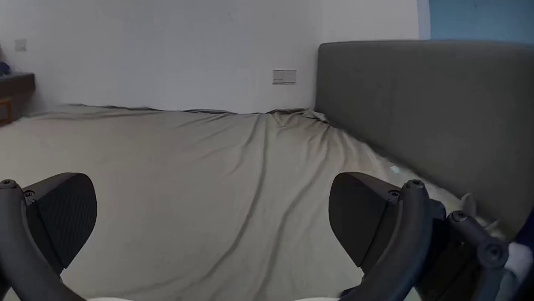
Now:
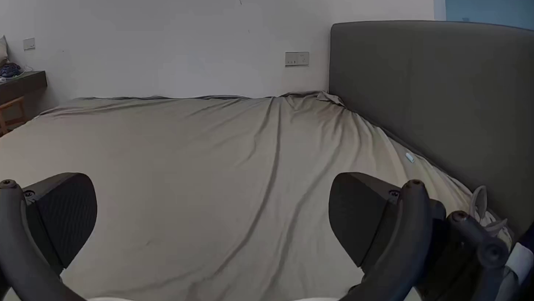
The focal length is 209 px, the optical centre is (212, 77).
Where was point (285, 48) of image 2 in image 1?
[273, 66]
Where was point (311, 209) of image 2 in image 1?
[298, 217]
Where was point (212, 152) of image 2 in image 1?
[199, 163]
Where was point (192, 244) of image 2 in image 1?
[180, 249]
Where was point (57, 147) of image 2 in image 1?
[44, 150]
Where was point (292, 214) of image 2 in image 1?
[280, 222]
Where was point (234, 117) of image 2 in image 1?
[221, 130]
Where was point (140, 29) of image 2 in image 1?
[133, 40]
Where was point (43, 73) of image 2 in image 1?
[32, 75]
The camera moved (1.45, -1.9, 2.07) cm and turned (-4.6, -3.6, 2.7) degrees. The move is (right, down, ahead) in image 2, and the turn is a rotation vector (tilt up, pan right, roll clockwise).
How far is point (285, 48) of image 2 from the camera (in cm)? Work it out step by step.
In image 1: (273, 66)
Lens distortion: small
Without the rotation = (273, 66) rotated by (4.6, 3.6, -2.7) degrees = (287, 45)
Parallax in y = 45 - 48 = -3 px, too small to triangulate
Depth by eye ≈ 135.3 cm
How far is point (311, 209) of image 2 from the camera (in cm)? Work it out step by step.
In image 1: (298, 217)
Lens distortion: too large to triangulate
Depth by eye ≈ 42.9 cm
